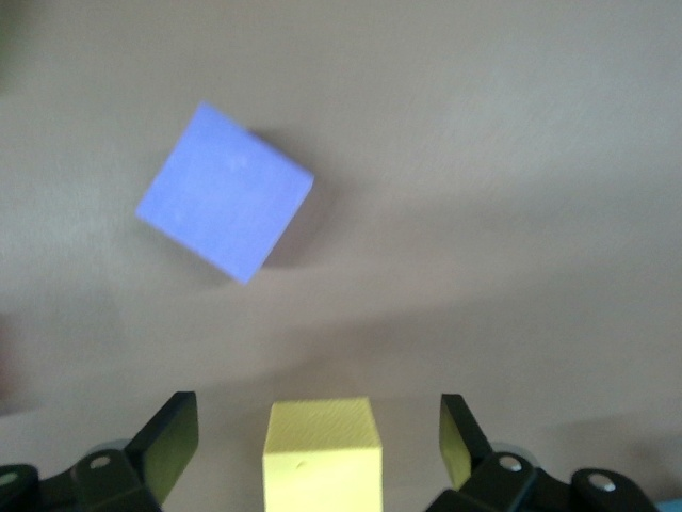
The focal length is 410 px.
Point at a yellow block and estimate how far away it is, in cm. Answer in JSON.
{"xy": [321, 453], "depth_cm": 21.1}
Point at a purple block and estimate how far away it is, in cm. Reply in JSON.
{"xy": [225, 193], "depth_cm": 18.8}
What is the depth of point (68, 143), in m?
0.237
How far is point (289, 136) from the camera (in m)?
0.245
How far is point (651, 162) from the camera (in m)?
0.265
